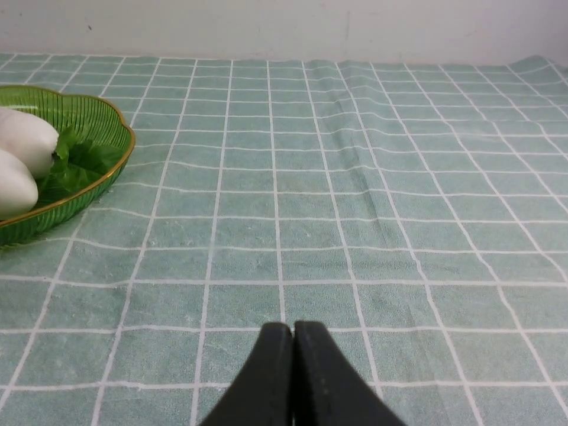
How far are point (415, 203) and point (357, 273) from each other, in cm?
10.9
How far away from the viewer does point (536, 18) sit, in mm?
728
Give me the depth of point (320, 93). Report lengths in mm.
644
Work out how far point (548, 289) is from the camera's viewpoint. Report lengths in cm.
36.3
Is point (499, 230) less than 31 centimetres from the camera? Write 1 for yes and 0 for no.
0
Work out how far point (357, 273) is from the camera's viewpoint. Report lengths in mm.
367
